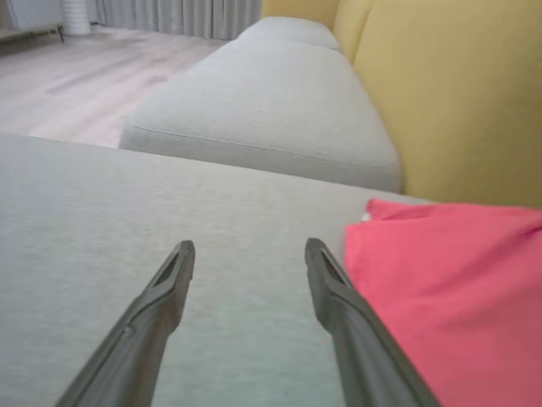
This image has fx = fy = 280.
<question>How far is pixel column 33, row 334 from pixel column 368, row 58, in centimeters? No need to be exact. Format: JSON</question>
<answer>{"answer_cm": 121}</answer>
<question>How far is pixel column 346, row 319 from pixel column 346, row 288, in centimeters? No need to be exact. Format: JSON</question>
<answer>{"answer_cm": 1}</answer>
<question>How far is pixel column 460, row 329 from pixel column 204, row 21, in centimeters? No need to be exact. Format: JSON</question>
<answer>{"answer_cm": 368}</answer>
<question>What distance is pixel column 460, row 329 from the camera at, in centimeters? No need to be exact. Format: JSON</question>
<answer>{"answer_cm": 16}</answer>
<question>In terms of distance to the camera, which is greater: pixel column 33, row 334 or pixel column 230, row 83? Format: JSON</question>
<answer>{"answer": "pixel column 230, row 83"}</answer>
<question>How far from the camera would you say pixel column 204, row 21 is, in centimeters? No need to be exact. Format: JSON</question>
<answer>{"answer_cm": 310}</answer>
